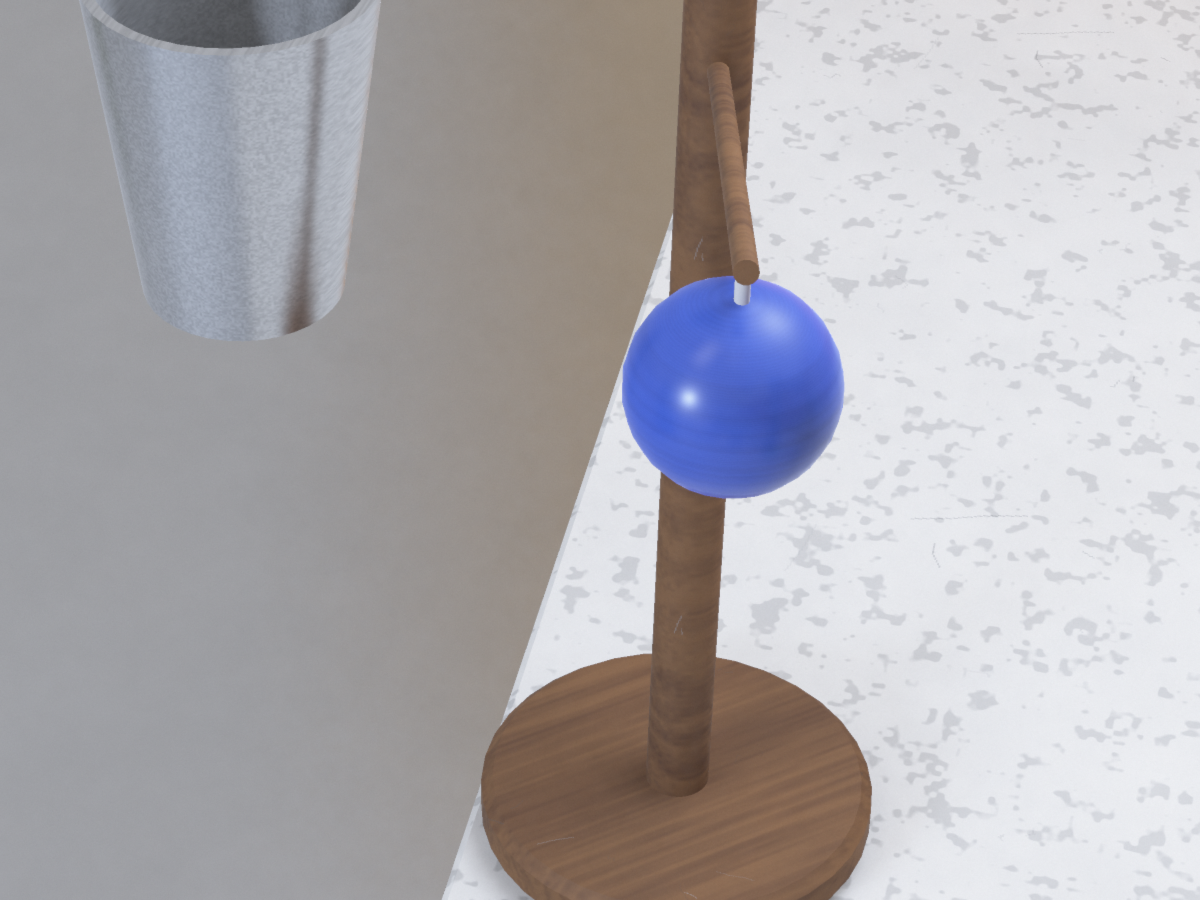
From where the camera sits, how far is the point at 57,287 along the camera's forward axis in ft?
7.264

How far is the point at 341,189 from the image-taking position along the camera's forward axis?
2.838 ft

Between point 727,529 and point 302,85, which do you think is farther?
point 727,529

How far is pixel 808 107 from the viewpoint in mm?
1227

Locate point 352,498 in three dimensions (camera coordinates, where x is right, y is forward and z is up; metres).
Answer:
(-0.142, 2.061, -0.028)

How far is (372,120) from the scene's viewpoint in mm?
2370

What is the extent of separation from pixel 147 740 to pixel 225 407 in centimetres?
28.8

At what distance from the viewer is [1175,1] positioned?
1.288 m

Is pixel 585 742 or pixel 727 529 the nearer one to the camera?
pixel 585 742

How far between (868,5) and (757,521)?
0.294 meters

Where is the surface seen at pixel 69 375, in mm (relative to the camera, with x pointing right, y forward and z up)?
(-316, 2145, 44)

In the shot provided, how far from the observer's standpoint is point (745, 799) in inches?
37.03

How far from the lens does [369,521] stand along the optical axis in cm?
204.6

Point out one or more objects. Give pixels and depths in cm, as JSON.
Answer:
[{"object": "ball", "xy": [732, 388], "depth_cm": 67.1}]

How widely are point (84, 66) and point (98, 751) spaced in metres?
0.671

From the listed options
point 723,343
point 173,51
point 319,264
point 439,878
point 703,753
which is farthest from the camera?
point 439,878

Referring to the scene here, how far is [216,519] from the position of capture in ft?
6.704

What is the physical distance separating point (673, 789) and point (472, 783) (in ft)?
3.112
